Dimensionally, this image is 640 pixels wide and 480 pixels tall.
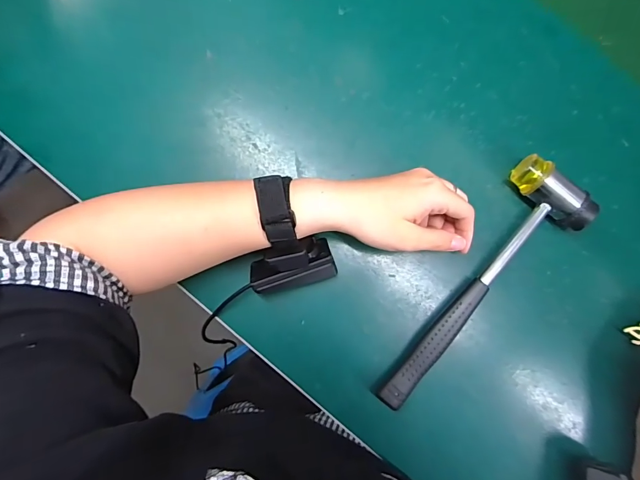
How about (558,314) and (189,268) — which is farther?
(558,314)

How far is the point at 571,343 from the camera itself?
332mm

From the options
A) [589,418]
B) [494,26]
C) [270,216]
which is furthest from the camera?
[494,26]

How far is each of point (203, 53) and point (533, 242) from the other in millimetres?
360

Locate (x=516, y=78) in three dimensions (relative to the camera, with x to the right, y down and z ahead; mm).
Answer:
(195, -160, 351)

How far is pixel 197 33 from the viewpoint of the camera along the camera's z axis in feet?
1.209

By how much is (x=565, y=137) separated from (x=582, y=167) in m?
0.035

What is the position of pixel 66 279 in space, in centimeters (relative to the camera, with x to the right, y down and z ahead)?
(-15.9, 2.5, 25.6)

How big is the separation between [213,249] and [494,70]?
0.310 m

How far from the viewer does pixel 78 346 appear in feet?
0.716

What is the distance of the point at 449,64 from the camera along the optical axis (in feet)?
1.154

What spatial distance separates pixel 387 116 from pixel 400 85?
0.034m

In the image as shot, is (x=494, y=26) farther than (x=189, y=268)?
Yes

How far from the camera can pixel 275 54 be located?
0.367 metres

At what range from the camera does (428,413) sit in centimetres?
34.1

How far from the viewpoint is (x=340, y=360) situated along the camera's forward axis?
336 mm

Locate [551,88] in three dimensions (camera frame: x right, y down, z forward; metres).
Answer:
(0.230, -0.150, 0.348)

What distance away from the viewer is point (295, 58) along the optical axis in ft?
1.200

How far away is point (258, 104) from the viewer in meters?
0.361

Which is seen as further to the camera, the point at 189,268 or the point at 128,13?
the point at 128,13

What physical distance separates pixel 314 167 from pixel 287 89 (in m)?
0.082

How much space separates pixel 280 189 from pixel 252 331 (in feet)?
0.439

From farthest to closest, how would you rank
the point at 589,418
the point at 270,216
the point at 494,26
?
the point at 494,26
the point at 589,418
the point at 270,216
